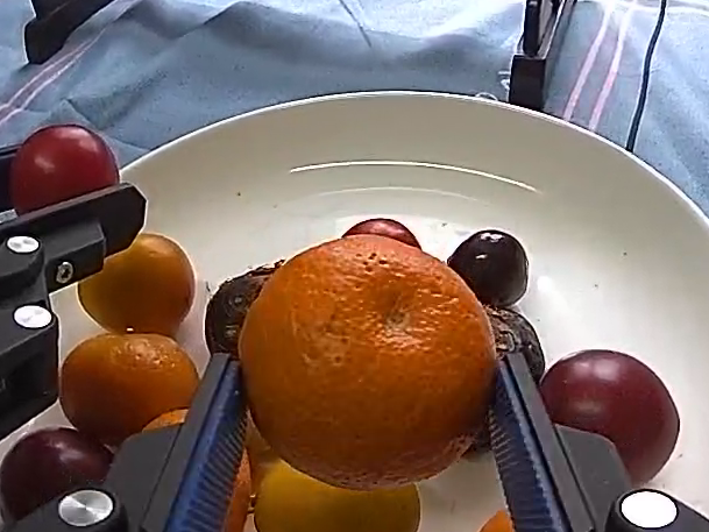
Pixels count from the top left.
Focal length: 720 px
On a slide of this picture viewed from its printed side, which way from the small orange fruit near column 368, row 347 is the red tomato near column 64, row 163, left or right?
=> Left
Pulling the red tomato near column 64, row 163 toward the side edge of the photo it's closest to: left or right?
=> Left
